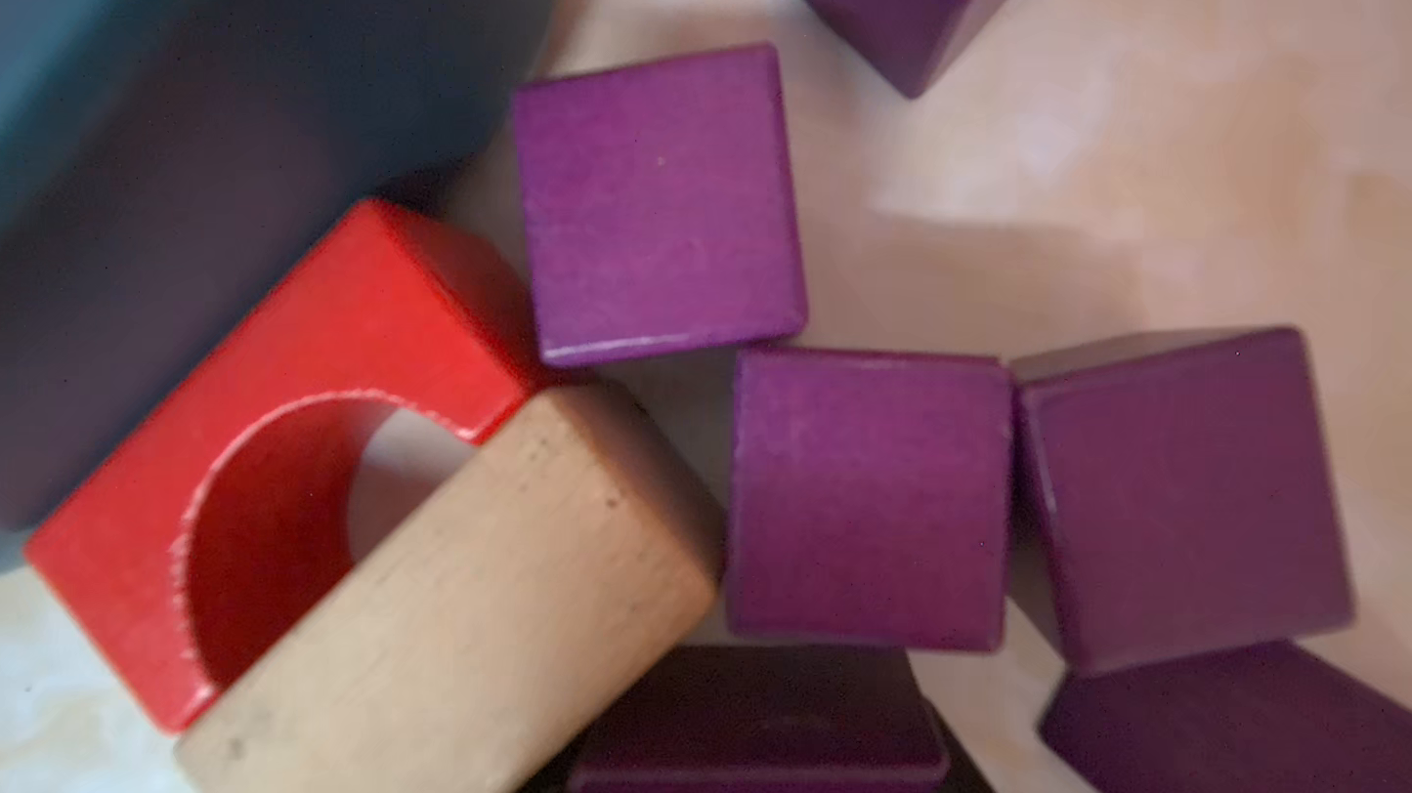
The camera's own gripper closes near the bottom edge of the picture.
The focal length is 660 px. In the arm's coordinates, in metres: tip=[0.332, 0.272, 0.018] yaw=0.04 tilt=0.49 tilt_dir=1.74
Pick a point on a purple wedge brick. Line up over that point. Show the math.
Purple wedge brick: at (750, 726)
Spot straight below the gripper: (743, 741)
Gap right in the image ≈ 0.001 m
Gap up in the image ≈ 0.010 m
Image right, in the arm's axes = (cos(yaw), sin(yaw)) = (cos(0.04), sin(0.04)) = (0.999, 0.040)
Image up, in the arm's axes = (-sin(yaw), cos(yaw)) = (-0.040, 0.999)
Move = gap right × image right + gap up × image up = 0.001 × (0.999, 0.040) + 0.010 × (-0.040, 0.999) = (0.001, 0.010) m
Target = tip + move = (0.332, 0.272) + (0.001, 0.010) = (0.333, 0.282) m
Length of the move = √(0.001² + 0.010²) = 0.010 m
Lined up before moving (within 0.02 m)? 0.010 < 0.02, so yes
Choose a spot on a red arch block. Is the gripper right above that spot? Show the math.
Red arch block: at (284, 449)
Spot straight below the gripper: (743, 741)
Gap right in the image ≈ -0.057 m
Gap up in the image ≈ 0.040 m
Image right, in the arm's axes = (cos(yaw), sin(yaw)) = (cos(0.04), sin(0.04)) = (0.999, 0.040)
Image up, in the arm's axes = (-sin(yaw), cos(yaw)) = (-0.040, 0.999)
Move = gap right × image right + gap up × image up = -0.057 × (0.999, 0.040) + 0.040 × (-0.040, 0.999) = (-0.059, 0.038) m
Target = tip + move = (0.332, 0.272) + (-0.059, 0.038) = (0.273, 0.310) m
Length of the move = √((-0.059)² + 0.038²) = 0.070 m
Lined up (within 0.02 m)? 0.070 ≥ 0.02, so no
